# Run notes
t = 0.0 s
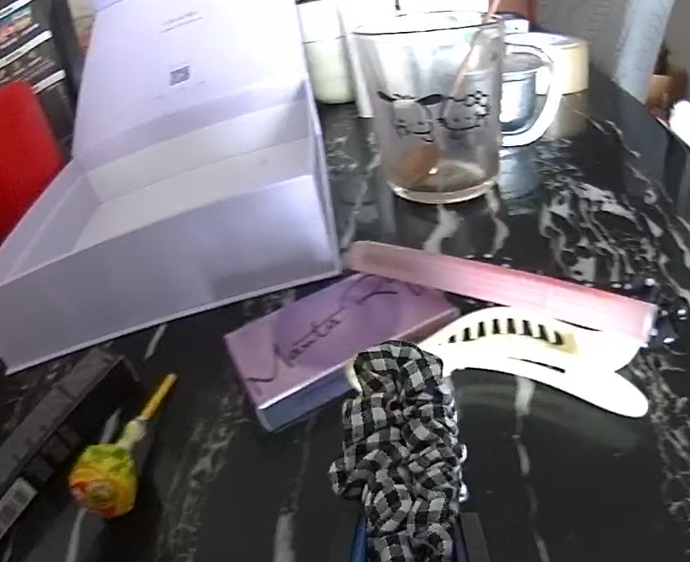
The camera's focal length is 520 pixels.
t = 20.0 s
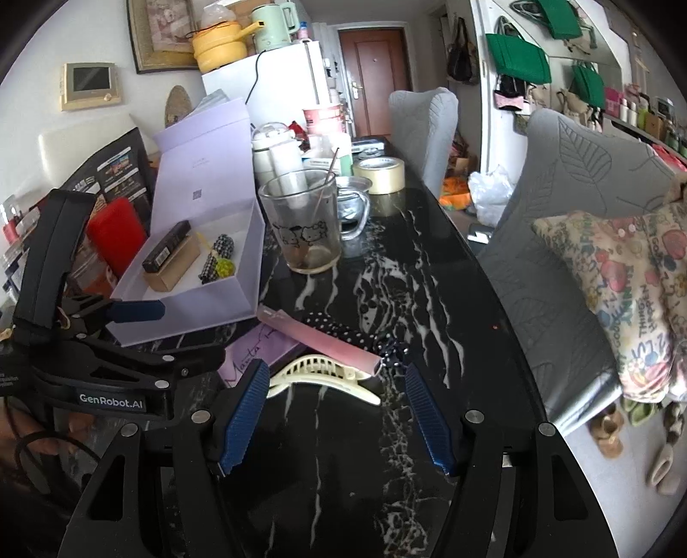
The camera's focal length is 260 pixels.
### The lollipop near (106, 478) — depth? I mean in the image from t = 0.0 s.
16.7 cm

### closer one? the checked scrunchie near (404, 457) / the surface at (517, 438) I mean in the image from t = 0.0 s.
the checked scrunchie near (404, 457)

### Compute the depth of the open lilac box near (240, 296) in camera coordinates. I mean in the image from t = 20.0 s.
26.3 cm

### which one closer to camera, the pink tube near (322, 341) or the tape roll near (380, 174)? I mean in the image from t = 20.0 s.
the pink tube

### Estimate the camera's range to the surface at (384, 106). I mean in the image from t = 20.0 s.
307.2 cm

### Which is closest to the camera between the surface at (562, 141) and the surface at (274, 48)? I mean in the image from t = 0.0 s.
the surface at (562, 141)

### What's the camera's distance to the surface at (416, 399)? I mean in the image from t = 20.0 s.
9.8 cm

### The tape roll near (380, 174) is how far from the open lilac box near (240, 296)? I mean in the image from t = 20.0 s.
34.0 cm

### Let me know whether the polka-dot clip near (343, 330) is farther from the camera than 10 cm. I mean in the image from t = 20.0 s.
yes

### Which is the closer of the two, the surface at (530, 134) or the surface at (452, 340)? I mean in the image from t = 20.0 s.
the surface at (452, 340)

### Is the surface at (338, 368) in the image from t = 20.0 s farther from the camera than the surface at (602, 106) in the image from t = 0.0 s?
no

